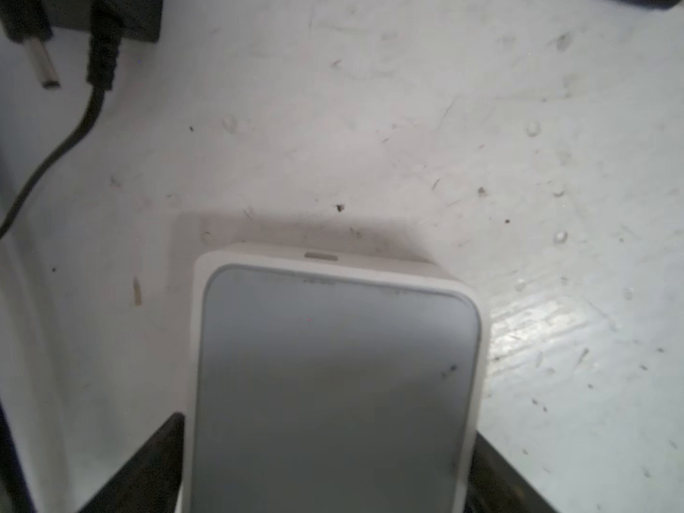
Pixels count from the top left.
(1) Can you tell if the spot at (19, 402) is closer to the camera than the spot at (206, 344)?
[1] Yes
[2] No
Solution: [2] No
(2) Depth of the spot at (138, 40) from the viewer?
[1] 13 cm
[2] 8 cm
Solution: [2] 8 cm
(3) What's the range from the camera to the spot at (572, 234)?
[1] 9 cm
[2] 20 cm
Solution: [1] 9 cm
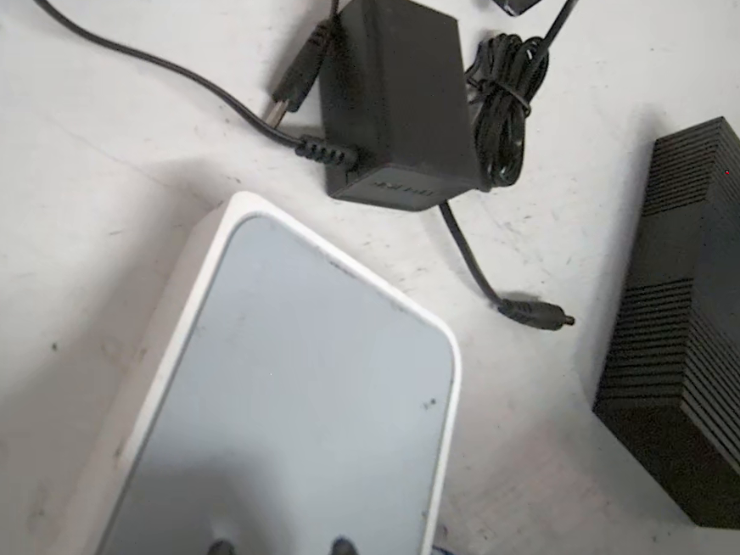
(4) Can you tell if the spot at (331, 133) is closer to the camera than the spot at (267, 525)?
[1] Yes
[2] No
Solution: [2] No
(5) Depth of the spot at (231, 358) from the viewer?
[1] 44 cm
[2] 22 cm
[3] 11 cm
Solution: [3] 11 cm
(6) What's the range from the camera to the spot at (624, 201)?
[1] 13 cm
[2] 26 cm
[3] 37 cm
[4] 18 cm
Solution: [2] 26 cm
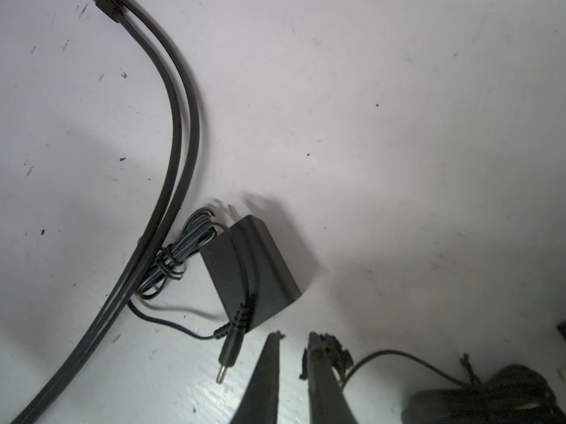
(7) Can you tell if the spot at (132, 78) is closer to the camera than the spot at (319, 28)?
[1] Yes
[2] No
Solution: [2] No
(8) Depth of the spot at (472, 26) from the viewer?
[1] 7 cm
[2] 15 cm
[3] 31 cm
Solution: [2] 15 cm
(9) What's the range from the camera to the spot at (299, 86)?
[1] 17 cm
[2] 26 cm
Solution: [1] 17 cm
